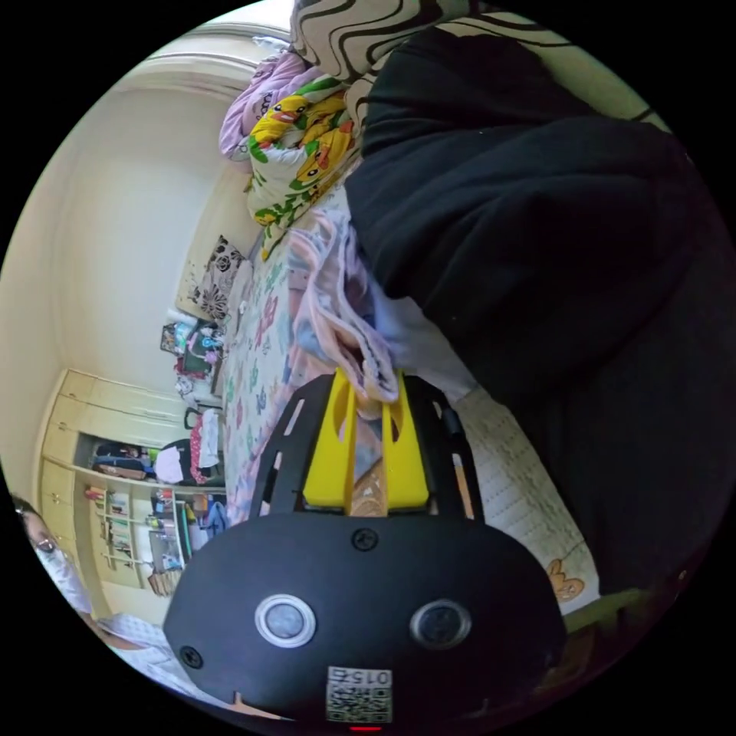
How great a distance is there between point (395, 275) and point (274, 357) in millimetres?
468

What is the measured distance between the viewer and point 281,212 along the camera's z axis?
28.42 inches

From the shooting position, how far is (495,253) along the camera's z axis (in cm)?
5.1

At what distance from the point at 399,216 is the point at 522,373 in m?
0.080

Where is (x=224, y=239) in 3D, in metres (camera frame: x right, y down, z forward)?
(-1.059, -0.972, 1.185)

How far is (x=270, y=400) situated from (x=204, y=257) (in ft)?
5.469

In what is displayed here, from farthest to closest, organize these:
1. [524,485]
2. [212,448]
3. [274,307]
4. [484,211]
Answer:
[212,448] → [274,307] → [524,485] → [484,211]

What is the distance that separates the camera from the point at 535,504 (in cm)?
10.2

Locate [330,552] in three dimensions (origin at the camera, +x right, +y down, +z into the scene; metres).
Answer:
(-0.009, 0.042, 0.040)

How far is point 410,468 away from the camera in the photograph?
6.7 centimetres

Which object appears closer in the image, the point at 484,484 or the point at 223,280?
the point at 484,484

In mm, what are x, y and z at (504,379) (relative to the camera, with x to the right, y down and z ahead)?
(49, 2, 70)

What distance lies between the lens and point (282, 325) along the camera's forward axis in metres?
0.487

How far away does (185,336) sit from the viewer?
1.405 metres

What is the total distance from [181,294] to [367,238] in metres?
2.150

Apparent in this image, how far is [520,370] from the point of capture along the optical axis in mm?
64

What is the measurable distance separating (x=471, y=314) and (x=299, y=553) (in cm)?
8.5

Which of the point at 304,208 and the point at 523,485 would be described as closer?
the point at 523,485

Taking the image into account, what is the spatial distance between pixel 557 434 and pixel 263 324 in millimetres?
727

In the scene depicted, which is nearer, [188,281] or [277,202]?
[277,202]

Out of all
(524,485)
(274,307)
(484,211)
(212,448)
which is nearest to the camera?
(484,211)

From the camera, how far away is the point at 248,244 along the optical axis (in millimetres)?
1340

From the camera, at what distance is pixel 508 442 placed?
5.01 inches
